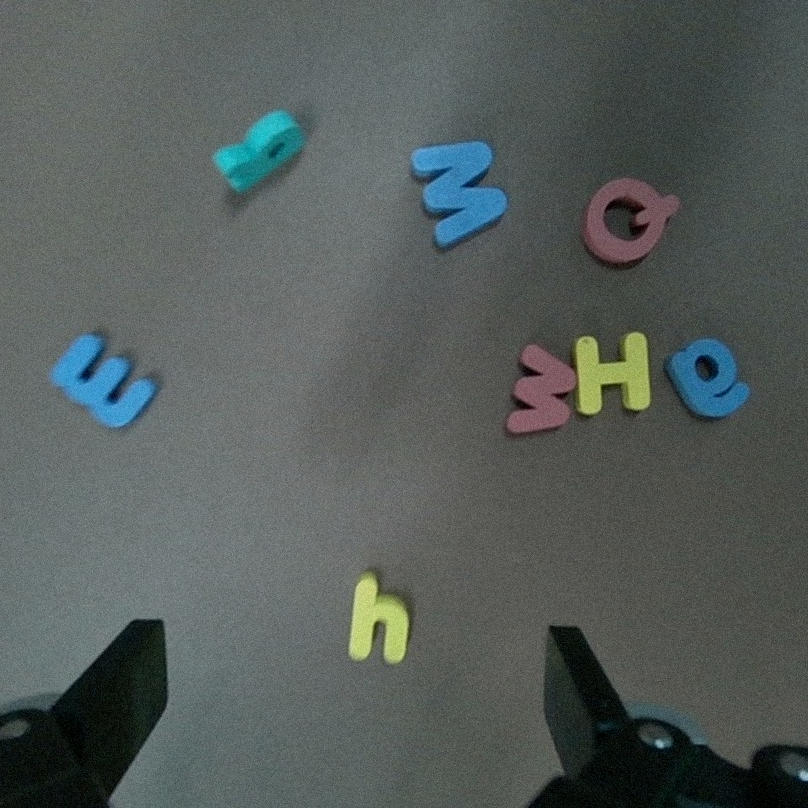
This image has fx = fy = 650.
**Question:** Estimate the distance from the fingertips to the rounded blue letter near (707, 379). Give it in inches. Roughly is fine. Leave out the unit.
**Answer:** 8

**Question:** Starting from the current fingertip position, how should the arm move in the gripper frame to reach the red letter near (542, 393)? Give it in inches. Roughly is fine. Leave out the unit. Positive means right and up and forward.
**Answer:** +3, +2, +4

